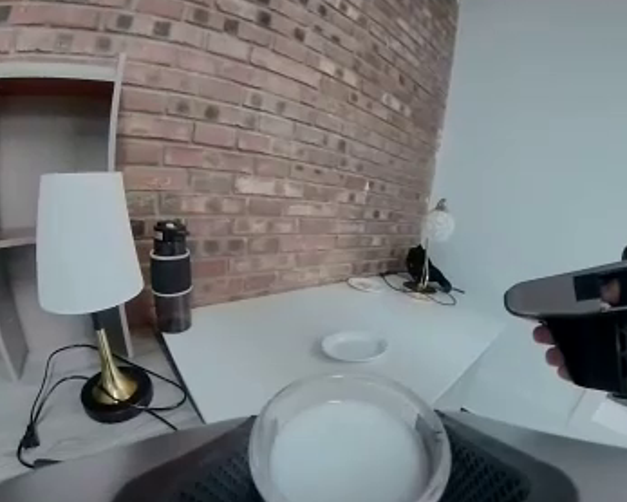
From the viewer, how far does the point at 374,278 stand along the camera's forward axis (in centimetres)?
119.8

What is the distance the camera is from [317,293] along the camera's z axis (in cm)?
95.9

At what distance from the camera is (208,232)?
2.368 feet

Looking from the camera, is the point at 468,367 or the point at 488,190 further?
the point at 488,190

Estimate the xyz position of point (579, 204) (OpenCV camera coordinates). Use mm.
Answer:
(1123, -239, 863)

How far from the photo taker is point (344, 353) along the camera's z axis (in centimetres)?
60.5

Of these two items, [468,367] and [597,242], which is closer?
[468,367]

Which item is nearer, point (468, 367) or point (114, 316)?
point (114, 316)

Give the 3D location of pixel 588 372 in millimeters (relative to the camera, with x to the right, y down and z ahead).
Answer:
(208, 88, 134)

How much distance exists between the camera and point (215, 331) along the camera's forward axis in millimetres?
641

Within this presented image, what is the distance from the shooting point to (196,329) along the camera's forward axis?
25.06 inches

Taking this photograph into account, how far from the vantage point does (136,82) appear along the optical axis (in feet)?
1.705

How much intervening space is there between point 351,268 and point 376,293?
0.161 metres

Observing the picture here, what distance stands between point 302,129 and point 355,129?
23.2cm

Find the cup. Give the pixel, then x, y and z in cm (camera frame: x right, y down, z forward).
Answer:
[347,463], at (0.9, 6.6, 7.0)

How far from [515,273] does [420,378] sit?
2.967ft

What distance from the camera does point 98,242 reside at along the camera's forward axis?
1.075ft

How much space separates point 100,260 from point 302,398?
1.226ft
